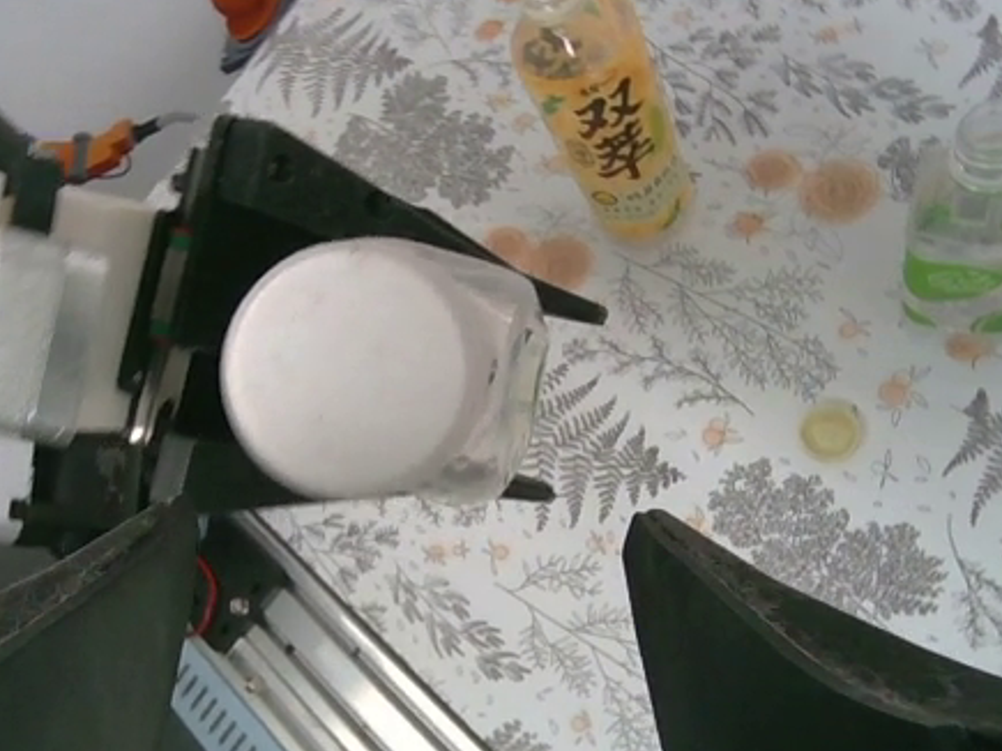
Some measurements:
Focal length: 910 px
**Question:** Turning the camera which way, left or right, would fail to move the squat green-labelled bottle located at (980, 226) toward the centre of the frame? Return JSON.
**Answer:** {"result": "left"}

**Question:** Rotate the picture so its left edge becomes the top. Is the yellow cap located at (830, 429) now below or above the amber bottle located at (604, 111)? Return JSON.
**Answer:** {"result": "below"}

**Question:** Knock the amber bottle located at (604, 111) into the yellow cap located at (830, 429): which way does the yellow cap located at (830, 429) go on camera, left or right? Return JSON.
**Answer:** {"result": "right"}

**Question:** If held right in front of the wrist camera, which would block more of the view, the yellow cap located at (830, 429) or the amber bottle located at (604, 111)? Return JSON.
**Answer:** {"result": "the amber bottle"}

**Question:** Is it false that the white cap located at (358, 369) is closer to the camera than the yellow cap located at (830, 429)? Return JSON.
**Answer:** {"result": "no"}

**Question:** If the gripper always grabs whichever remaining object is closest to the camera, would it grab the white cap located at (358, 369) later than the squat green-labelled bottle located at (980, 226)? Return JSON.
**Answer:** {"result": "no"}

